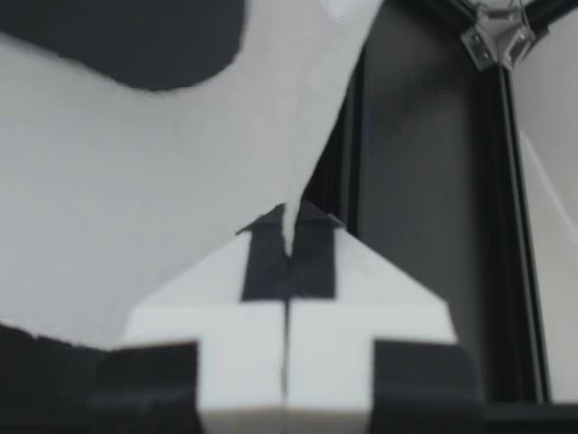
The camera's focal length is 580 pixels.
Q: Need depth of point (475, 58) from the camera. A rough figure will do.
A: I'd say 50 cm.
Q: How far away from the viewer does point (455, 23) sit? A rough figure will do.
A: Approximately 49 cm.
